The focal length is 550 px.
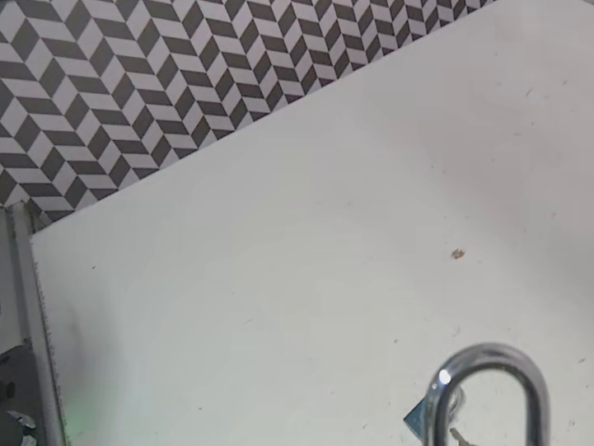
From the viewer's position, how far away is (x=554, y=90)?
56.8 cm

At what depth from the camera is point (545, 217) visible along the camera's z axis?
457 millimetres

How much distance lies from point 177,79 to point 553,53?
454 mm

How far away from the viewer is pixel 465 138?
1.845ft

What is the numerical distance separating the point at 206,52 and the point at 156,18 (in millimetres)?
63

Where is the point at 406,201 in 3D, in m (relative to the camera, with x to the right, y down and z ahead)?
(0.109, -0.018, 0.528)

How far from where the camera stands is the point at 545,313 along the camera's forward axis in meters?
0.40

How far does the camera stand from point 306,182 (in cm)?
59.5

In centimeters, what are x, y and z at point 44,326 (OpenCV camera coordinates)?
(-20.2, 8.6, 56.7)

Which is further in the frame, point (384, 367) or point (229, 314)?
point (229, 314)

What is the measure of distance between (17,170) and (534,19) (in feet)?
2.08

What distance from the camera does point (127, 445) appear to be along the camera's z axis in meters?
0.46

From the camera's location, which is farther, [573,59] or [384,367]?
[573,59]

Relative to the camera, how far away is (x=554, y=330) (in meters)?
0.38

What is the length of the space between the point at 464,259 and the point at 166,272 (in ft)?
0.92

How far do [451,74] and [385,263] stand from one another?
0.28 m

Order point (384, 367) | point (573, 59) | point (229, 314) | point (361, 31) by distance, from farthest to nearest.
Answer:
point (361, 31) → point (573, 59) → point (229, 314) → point (384, 367)

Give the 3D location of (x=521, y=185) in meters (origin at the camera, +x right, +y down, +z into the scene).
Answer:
(0.215, -0.034, 0.492)

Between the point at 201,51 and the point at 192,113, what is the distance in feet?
0.25

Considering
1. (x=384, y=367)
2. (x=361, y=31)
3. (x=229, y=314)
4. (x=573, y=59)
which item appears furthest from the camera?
(x=361, y=31)

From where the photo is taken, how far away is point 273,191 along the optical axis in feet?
1.97

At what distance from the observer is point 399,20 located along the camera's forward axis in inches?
30.84
